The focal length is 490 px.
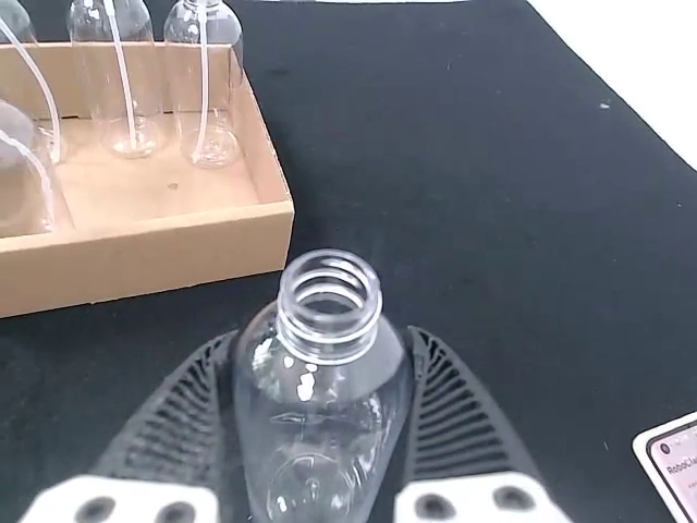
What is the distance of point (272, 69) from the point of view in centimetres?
37.4

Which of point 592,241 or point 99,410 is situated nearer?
point 99,410

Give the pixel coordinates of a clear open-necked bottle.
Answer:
[321,414]

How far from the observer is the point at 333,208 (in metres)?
0.307

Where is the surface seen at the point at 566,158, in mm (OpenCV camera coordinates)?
(166, -72, 366)

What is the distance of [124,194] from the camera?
0.956ft

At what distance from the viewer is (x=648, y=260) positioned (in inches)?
12.65

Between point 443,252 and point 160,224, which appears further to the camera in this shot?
point 443,252

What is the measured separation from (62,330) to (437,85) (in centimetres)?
31.2

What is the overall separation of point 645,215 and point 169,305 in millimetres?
318

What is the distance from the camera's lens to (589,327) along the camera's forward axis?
0.286 m

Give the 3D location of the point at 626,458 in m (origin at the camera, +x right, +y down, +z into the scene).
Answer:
(0.144, 0.102, 0.250)

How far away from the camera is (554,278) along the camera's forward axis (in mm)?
302

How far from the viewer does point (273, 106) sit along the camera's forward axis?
35.1 centimetres

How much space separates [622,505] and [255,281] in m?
0.215

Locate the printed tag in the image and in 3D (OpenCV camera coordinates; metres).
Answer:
[671, 463], at (0.169, 0.106, 0.253)

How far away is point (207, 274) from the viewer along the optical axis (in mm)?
269

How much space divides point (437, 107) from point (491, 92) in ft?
0.185
